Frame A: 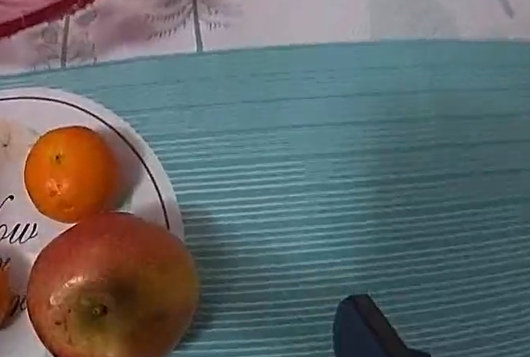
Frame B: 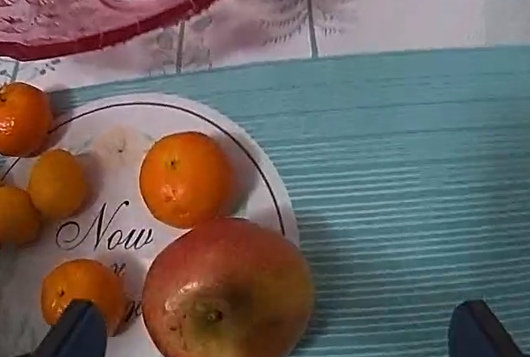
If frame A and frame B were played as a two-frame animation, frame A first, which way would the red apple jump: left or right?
Right.
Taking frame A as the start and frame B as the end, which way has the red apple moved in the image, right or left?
Right.
